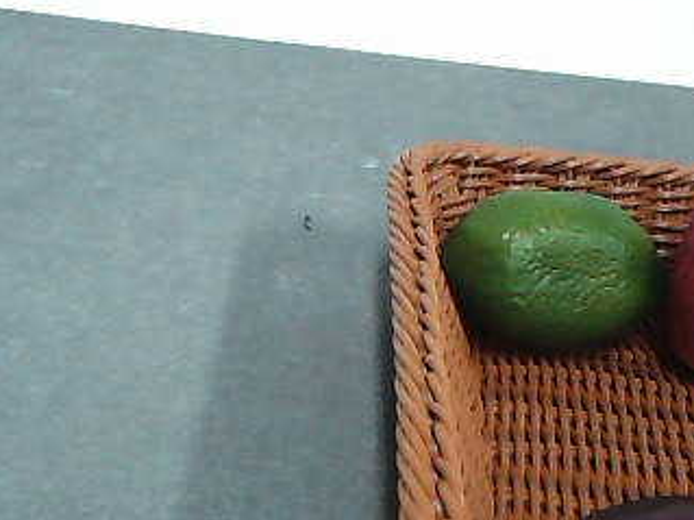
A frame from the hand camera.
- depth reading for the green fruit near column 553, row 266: 13.5 inches
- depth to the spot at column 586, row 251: 13.6 inches
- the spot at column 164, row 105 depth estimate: 23.4 inches
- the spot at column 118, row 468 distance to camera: 12.0 inches
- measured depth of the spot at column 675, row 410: 13.7 inches
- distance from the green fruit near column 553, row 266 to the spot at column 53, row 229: 8.9 inches
